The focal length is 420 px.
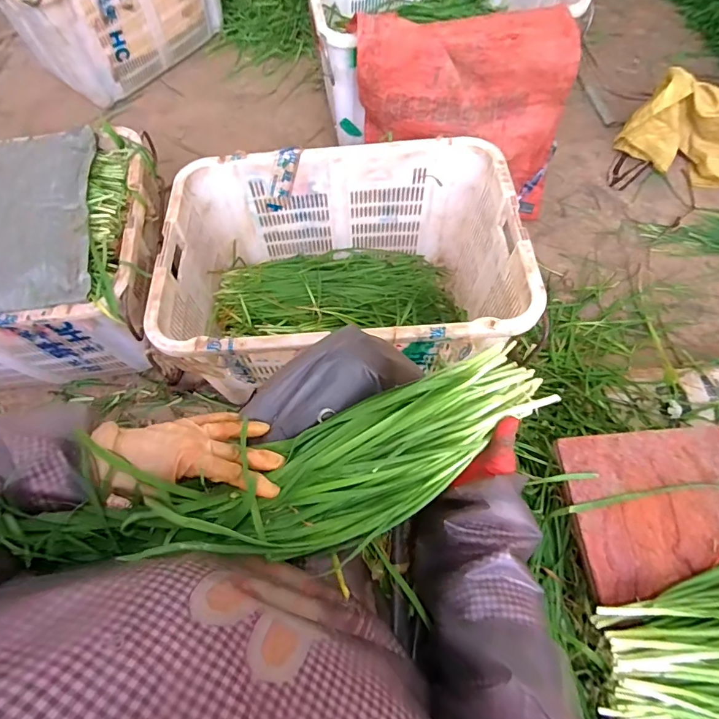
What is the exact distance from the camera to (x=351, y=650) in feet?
0.93

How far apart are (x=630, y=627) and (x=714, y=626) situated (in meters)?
0.09

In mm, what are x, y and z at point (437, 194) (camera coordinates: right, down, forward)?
(178, -387, 1010)

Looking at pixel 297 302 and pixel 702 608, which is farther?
pixel 297 302

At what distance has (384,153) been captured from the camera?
91.1 cm

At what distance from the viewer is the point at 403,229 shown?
3.647 feet

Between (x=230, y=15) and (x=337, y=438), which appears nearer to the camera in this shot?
(x=337, y=438)

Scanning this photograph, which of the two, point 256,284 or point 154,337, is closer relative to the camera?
point 154,337

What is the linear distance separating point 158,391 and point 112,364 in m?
0.13

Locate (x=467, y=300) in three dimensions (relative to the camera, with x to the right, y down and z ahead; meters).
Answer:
(0.271, -0.149, 1.094)

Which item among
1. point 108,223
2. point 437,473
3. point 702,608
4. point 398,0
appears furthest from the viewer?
point 398,0

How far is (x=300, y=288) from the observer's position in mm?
1042

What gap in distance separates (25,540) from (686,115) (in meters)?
1.78

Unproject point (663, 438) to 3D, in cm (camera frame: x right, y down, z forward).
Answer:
(41.5, 10.9, 60.2)

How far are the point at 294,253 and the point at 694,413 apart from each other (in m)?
1.04

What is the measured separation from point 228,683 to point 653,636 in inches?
19.59

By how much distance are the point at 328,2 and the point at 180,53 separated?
602 mm

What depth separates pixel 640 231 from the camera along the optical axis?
129.2 centimetres

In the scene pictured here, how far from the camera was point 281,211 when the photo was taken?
1.03m

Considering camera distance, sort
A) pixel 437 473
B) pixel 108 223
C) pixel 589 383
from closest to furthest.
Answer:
pixel 437 473, pixel 108 223, pixel 589 383

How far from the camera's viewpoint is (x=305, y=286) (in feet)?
3.39

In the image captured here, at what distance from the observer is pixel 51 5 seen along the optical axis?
1.15 m

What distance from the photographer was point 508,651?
1.146 feet
